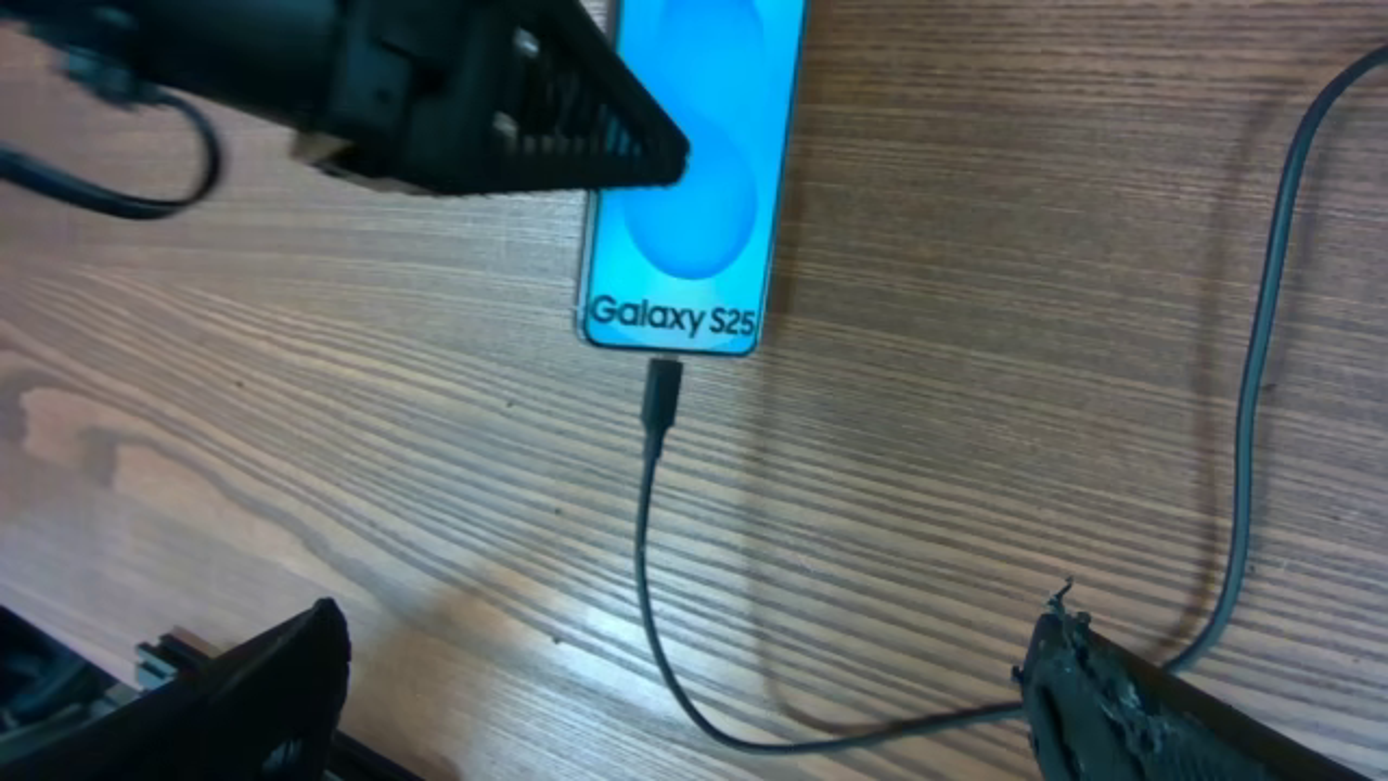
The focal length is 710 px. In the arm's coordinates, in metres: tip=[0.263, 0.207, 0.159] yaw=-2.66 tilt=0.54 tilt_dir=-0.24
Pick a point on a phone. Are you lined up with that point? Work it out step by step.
Phone: at (682, 239)
Going straight down, the gripper lands at: (887, 452)
Gap right in the image ≈ -0.063 m
Gap up in the image ≈ 0.072 m
Image right, in the arm's axes = (cos(yaw), sin(yaw)) = (cos(-2.66), sin(-2.66)) = (-0.886, -0.463)
Image up, in the arm's axes = (-sin(yaw), cos(yaw)) = (0.463, -0.886)
Move = gap right * image right + gap up * image up = -0.063 * (-0.886, -0.463) + 0.072 * (0.463, -0.886) = (0.089, -0.035) m
Goal = tip + move = (0.263, 0.207) + (0.089, -0.035) = (0.352, 0.172) m
Distance to move = sqrt(0.089^2 + (-0.035)^2) = 0.096 m
Lined up (within 0.02 m)? 0.096 >= 0.02, so no
